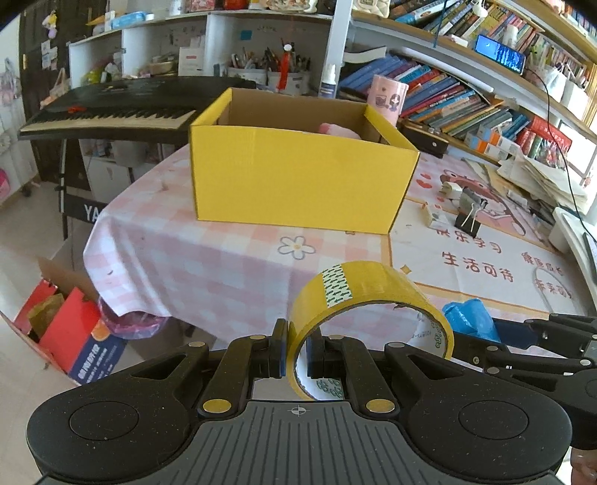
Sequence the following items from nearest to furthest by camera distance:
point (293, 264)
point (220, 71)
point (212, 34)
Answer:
point (293, 264)
point (212, 34)
point (220, 71)

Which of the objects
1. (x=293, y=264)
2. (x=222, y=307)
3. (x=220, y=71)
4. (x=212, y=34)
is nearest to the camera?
(x=293, y=264)

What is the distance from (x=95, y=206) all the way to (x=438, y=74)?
1.288 m

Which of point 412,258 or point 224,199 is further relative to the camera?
point 412,258

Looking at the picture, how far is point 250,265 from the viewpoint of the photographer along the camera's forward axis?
29.0 centimetres

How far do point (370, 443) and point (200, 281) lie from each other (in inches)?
12.31

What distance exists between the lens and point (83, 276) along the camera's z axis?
66.3cm

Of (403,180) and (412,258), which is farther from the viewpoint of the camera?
(412,258)

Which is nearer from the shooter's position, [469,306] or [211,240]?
[469,306]

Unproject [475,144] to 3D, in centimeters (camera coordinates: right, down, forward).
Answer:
(52.4, -33.6, 66.4)

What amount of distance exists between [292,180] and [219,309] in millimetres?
197

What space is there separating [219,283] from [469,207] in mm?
398

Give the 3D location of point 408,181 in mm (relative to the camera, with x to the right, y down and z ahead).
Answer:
(120, -84, 286)

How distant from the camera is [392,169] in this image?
0.900 ft

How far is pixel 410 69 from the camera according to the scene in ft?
2.038

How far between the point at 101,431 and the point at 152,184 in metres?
0.385

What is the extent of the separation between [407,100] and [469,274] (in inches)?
24.50

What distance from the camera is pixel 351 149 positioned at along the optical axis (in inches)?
10.12

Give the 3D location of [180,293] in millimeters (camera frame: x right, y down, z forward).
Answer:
(-168, 51, 363)

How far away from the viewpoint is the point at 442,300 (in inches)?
10.85

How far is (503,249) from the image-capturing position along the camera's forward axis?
1.227 feet

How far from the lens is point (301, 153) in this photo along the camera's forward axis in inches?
10.18

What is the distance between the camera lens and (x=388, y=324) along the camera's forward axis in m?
0.283
